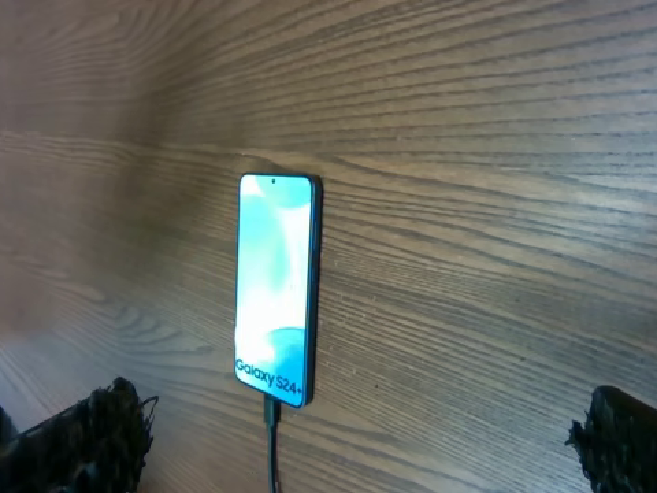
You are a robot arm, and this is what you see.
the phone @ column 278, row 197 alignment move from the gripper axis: Left 66 mm, down 25 mm.
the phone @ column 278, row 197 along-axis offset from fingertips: 213 mm.
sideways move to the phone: Left 66 mm.
